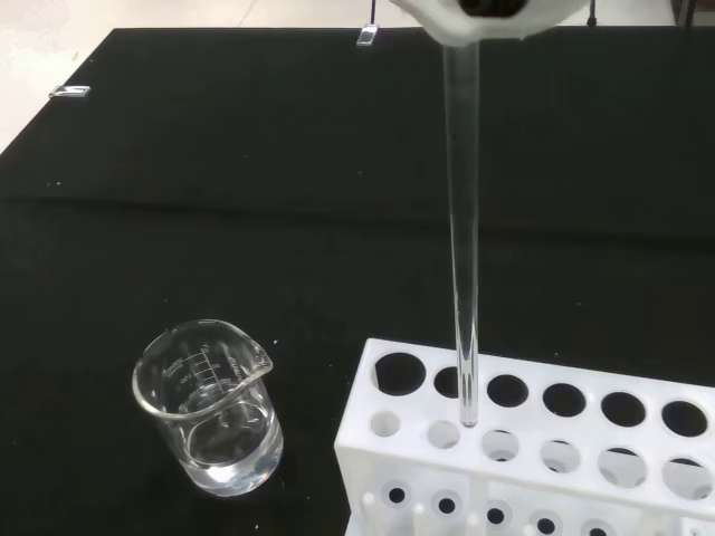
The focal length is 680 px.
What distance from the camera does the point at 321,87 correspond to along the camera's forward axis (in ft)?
2.454

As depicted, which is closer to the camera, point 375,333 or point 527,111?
point 375,333

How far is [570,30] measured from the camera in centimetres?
77.0

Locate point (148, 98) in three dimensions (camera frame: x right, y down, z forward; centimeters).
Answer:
(-23.9, -19.2, 77.2)

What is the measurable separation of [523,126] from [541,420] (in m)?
0.385

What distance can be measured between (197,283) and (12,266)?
0.572ft

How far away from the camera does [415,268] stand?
1.800 feet

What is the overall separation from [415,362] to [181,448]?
0.479 feet

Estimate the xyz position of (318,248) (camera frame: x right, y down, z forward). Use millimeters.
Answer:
(-36, -18, 577)

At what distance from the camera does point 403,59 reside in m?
0.769

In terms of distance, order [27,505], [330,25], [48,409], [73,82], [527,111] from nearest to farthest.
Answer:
[27,505] → [48,409] → [527,111] → [73,82] → [330,25]

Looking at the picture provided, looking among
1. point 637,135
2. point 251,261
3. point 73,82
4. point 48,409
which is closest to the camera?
point 48,409

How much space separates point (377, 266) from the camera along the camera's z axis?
555mm

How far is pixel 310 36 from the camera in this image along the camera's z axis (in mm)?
830

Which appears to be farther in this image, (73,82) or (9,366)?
(73,82)

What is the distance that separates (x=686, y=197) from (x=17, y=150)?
0.655 meters

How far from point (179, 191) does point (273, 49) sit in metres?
0.260

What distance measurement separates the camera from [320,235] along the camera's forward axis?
58.7cm

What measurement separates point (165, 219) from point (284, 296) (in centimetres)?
15.8

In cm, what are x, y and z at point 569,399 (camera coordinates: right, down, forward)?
(11.0, 6.9, 36.4)

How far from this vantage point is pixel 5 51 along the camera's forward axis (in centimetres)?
230.0

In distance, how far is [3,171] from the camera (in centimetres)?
70.5

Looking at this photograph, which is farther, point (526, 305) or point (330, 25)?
point (330, 25)
